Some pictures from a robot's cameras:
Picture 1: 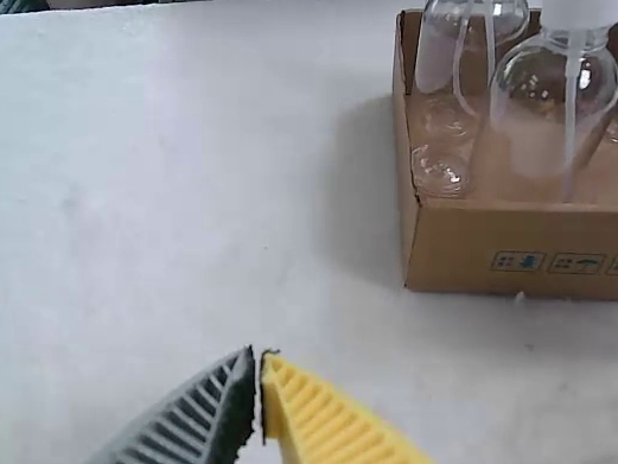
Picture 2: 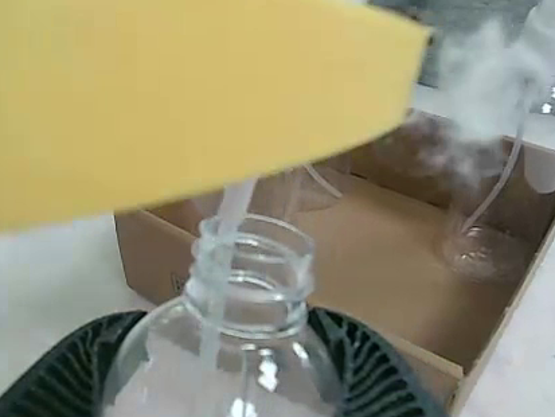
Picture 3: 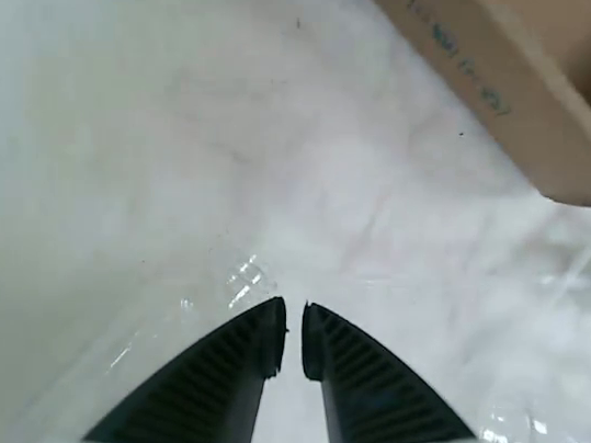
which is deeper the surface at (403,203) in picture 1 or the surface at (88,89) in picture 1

The surface at (88,89) in picture 1.

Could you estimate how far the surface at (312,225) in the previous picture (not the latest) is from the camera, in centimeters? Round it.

33 cm.

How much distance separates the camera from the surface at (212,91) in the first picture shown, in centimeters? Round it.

35 cm.

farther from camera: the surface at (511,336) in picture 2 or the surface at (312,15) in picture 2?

The surface at (511,336) in picture 2.

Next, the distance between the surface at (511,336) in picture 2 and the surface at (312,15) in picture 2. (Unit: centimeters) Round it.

24 cm.

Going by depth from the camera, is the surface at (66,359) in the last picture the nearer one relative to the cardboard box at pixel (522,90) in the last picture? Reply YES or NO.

NO.

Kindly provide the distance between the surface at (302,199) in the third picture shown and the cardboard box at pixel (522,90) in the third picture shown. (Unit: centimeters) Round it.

8 cm.

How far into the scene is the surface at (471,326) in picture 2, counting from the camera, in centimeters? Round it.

28 cm.

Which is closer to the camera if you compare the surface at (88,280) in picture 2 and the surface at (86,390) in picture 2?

The surface at (86,390) in picture 2.

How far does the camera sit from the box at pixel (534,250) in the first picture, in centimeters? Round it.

21 cm.

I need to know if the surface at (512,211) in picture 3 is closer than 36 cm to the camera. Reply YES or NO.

YES.

